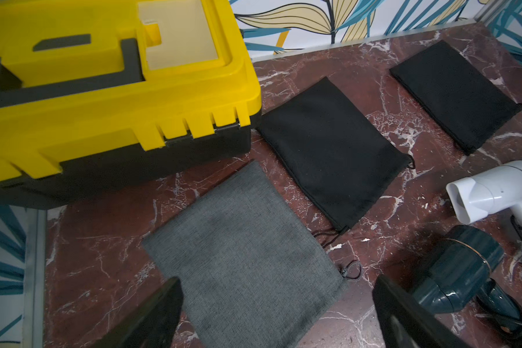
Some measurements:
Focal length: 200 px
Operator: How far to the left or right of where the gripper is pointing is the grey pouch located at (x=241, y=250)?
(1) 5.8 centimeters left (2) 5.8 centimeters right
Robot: 1
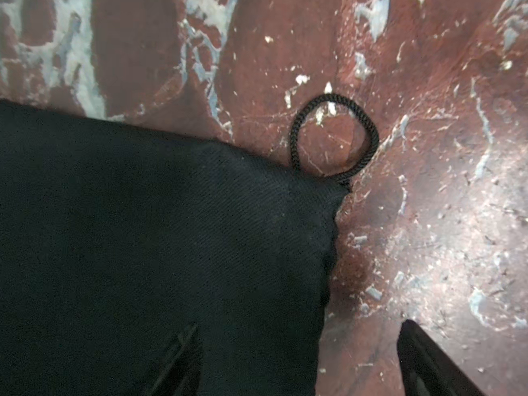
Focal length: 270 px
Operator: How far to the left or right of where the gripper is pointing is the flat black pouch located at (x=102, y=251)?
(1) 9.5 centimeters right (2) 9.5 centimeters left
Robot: 2
